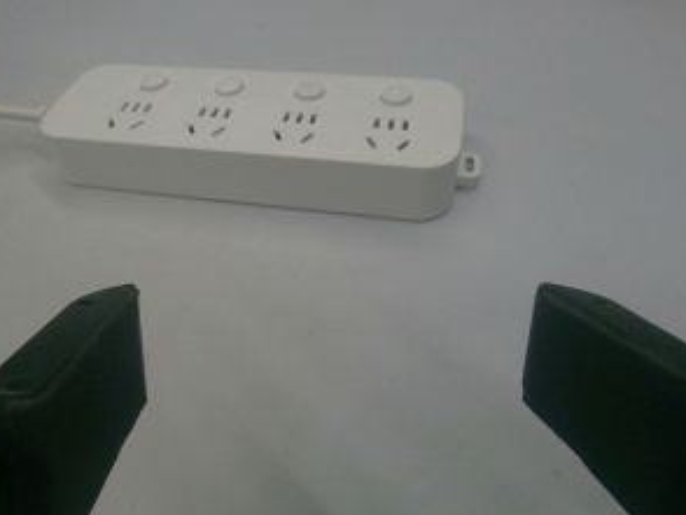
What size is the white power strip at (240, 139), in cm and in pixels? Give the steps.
Actual size ~ 19.4 cm
Edge pixels: (42, 130), (457, 150)
Size in the image = sqrt((457 - 42)**2 + (150 - 130)**2) = 415 px
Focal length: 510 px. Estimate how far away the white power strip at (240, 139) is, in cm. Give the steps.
Depth = focal length * actual size / size in the image = 510 * 19.4 / 415 = 23.8 cm
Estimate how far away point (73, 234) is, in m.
0.246
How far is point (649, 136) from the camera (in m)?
0.258
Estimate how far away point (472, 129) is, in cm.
27.1
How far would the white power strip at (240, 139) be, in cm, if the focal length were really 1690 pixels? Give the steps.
Depth = focal length * actual size / size in the image = 1690 * 19.4 / 415 = 79.0 cm
